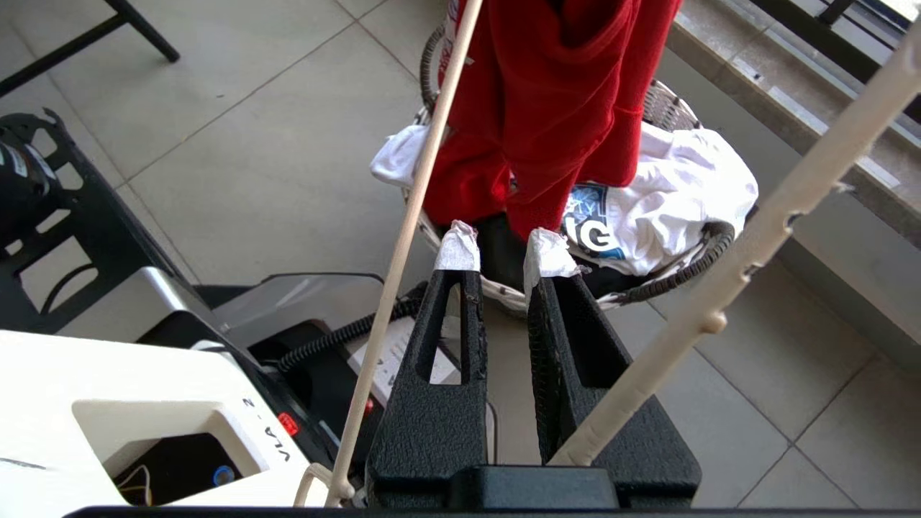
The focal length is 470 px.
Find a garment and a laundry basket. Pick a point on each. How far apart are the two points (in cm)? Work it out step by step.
Garment: pixel (631, 225), depth ≈ 53.2 cm
Laundry basket: pixel (670, 116), depth ≈ 59.9 cm
Offset in the image plane ≈ 16.4 cm
Depth offset = 59.9 - 53.2 = 6.7 cm
Distance = √(offset in the image plane² + depth offset²) = √(16.4² + 6.7²) = 17.7 cm
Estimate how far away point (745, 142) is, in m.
0.75
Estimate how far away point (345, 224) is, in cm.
93.7
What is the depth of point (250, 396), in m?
0.38
